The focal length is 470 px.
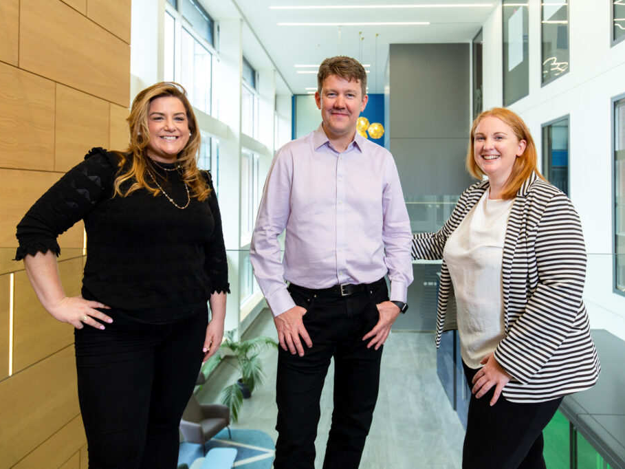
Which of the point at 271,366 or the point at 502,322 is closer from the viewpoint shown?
the point at 502,322

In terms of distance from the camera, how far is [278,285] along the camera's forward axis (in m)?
1.52

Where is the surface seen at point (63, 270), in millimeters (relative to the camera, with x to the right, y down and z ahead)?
(-971, 141, 1867)

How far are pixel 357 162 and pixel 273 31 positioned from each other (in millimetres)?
8144

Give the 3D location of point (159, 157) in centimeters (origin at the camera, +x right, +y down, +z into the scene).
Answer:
(-47, -24, 146)

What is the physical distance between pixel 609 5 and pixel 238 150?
5.42 m

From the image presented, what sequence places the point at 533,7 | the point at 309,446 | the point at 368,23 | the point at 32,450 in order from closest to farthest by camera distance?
the point at 309,446 < the point at 32,450 < the point at 533,7 < the point at 368,23

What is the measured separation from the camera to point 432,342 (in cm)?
214

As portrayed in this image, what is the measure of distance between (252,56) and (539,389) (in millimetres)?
10204

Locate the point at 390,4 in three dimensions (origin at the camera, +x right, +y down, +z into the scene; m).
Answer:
(1.20, -3.55, 7.30)

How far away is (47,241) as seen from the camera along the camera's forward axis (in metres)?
1.27

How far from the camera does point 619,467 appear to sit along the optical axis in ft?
5.01

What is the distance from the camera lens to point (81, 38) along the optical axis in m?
2.20

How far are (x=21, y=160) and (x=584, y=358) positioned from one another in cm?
207

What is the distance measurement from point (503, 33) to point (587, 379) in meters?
7.19

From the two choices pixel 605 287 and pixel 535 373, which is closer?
pixel 535 373

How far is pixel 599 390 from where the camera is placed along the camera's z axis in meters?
1.86

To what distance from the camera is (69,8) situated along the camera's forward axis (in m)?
2.12

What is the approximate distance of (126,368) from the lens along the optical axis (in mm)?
1329

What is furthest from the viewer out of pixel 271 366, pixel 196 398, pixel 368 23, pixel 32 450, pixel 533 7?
pixel 368 23

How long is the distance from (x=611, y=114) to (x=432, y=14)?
422cm

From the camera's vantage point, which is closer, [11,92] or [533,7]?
[11,92]

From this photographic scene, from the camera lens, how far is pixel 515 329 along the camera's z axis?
1250 mm
